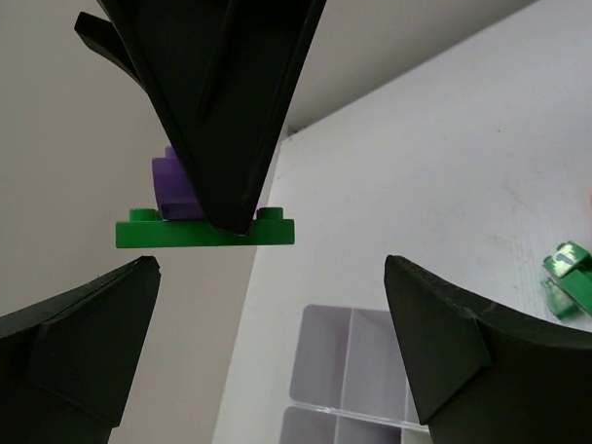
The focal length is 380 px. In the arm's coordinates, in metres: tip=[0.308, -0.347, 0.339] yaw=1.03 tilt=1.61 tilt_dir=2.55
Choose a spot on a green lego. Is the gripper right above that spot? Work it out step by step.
Green lego: pixel (145, 232)
Where the gripper would land: (268, 265)
Error right in the picture ~ -0.015 m
Error up in the picture ~ -0.001 m
Picture right, in the arm's axes = (cos(yaw), sin(yaw)) = (cos(1.03), sin(1.03)) = (0.515, 0.857)
Picture up, in the arm's axes = (-sin(yaw), cos(yaw)) = (-0.857, 0.515)
Move = error right * picture right + error up * picture up = -0.015 * (0.515, 0.857) + (-0.001) * (-0.857, 0.515) = (-0.007, -0.013) m
Target = tip + move = (0.308, -0.347) + (-0.007, -0.013) = (0.301, -0.360) m
Distance to move = sqrt((-0.007)**2 + (-0.013)**2) = 0.015 m
Lined up (within 0.02 m)? 0.015 < 0.02, so yes
